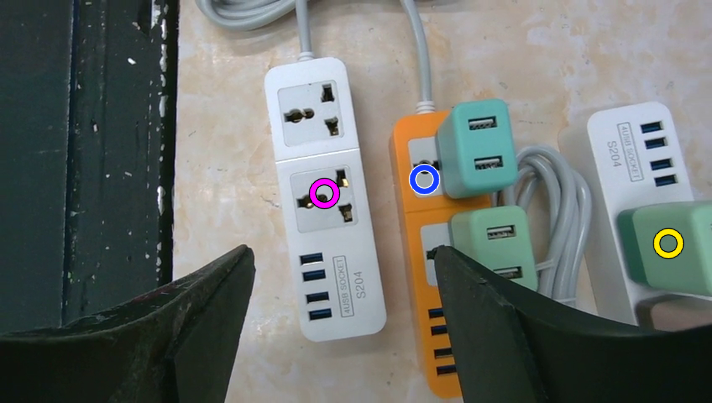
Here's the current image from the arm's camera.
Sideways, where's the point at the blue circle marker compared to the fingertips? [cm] 4.2 cm to the right
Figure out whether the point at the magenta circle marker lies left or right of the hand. left
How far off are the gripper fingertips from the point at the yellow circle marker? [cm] 14.9 cm
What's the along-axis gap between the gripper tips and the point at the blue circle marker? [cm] 6.1 cm
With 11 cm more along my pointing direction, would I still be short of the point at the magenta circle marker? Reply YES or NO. NO
